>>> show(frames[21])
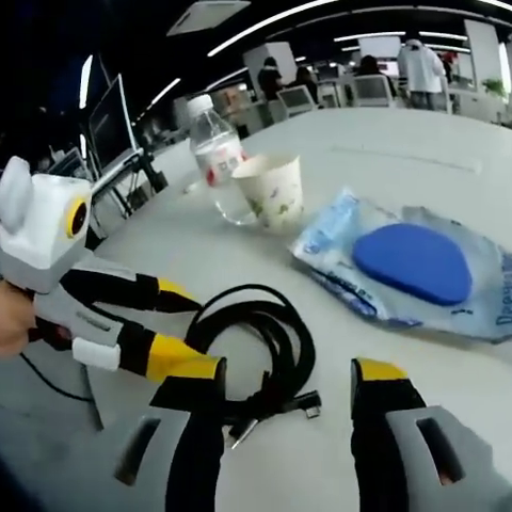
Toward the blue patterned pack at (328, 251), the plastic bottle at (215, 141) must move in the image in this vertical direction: down.
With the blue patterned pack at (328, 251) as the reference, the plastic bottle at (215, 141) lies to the left in the picture.
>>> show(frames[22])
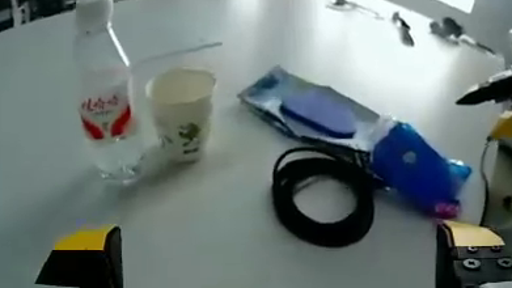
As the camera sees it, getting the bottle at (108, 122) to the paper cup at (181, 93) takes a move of 3.8 cm right, 2.8 cm up and 8.7 cm forward.
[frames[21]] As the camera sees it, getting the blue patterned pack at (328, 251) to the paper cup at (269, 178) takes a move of 5.5 cm left, 6.8 cm up and 0.1 cm back.
